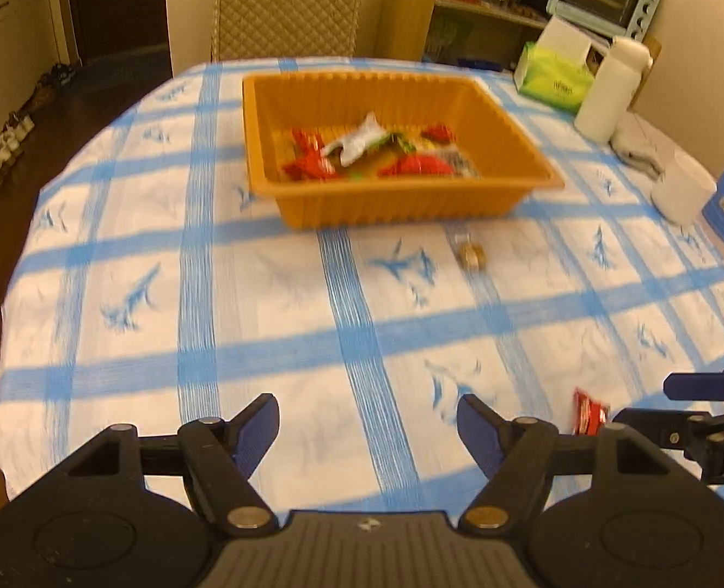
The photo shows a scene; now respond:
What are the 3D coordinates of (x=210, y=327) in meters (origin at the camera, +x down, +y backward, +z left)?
(0.023, -0.275, 0.108)

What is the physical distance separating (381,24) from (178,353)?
135.8cm

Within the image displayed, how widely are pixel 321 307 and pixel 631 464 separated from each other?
245 mm

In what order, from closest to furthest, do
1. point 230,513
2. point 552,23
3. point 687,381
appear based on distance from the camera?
point 230,513 → point 687,381 → point 552,23

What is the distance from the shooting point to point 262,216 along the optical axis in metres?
0.34

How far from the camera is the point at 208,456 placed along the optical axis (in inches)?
3.08

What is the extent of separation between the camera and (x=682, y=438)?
13.4 centimetres

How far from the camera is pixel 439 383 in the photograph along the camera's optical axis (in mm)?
273

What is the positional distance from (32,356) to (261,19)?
1094 mm

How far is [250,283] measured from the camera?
0.30m

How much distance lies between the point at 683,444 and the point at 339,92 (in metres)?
0.44

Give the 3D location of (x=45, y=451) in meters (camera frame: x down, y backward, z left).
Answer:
(0.106, -0.199, 0.217)

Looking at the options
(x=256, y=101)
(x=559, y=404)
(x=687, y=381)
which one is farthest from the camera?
(x=256, y=101)

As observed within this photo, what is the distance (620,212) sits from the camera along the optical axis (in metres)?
0.44

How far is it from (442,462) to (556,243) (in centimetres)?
25.7

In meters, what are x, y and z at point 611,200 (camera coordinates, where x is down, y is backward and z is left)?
(-0.124, -0.450, -0.326)

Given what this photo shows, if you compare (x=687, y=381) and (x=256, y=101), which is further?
(x=256, y=101)

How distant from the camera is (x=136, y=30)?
2.10m

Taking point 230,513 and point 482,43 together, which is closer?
point 230,513

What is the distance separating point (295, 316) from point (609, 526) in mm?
258

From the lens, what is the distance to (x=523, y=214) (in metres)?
0.40

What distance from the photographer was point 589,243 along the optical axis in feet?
1.27

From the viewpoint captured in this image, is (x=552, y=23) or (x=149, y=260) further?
(x=552, y=23)
